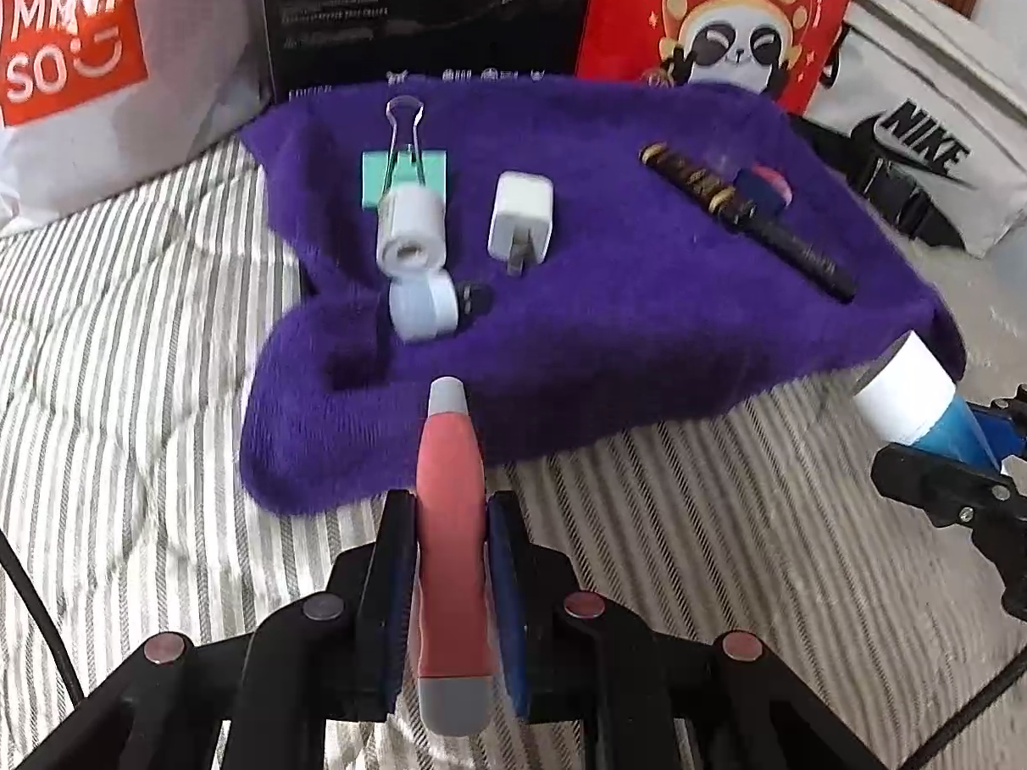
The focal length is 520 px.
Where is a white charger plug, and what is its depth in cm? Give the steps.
Pixel: (522, 218)
Endpoints: (490, 218), (552, 228)
Apparent size = √((552 - 490)² + (228 - 218)²) = 63 px
Real size ≈ 2.7 cm
Distance from the camera = focal length · real size / apparent size = 520 · 2.7 / 63 = 22.3 cm
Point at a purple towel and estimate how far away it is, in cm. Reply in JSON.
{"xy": [628, 311], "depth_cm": 21.7}
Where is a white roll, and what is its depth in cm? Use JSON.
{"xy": [412, 230], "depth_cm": 20.1}
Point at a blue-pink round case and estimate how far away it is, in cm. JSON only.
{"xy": [768, 188], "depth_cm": 25.9}
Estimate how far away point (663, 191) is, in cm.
27.2
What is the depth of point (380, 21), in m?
0.264
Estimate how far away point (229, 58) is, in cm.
25.0
